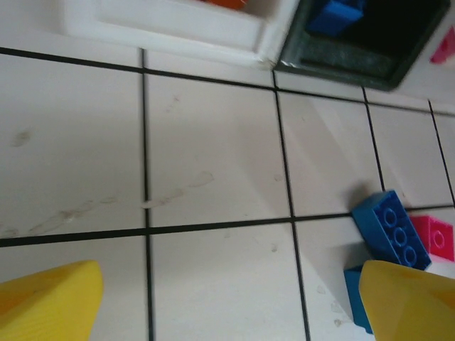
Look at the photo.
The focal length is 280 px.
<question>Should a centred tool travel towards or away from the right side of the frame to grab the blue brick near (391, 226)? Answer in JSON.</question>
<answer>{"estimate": "towards"}</answer>
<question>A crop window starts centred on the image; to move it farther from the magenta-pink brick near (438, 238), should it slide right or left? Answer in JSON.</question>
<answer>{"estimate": "left"}</answer>
